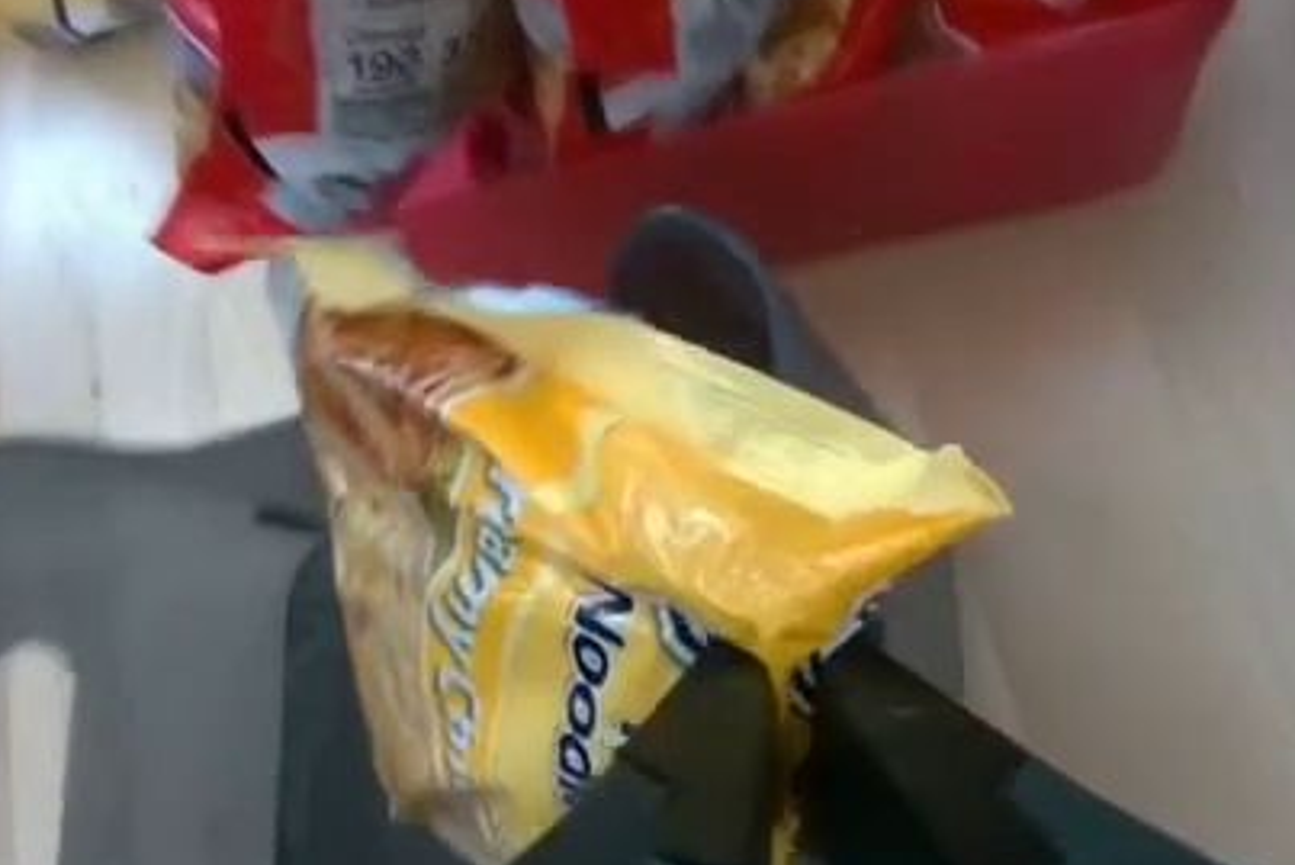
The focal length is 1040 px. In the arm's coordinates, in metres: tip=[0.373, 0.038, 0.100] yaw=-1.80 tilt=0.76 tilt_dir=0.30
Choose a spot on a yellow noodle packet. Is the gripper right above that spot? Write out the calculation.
Yellow noodle packet: at (612, 554)
Spot straight below the gripper: (991, 736)
Offset right in the image ≈ -0.012 m
Offset up in the image ≈ 0.011 m
Image right, in the arm's axes = (cos(yaw), sin(yaw)) = (cos(-1.80), sin(-1.80)) = (-0.227, -0.974)
Image up, in the arm's axes = (-sin(yaw), cos(yaw)) = (0.974, -0.227)
Move = offset right × image right + offset up × image up = -0.012 × (-0.227, -0.974) + 0.011 × (0.974, -0.227) = (0.013, 0.009) m
Goal = tip + move = (0.373, 0.038) + (0.013, 0.009) = (0.386, 0.047) m
Distance to move = √(0.013² + 0.009²) = 0.016 m
Lined up (within 0.02 m)? 0.016 < 0.02, so yes
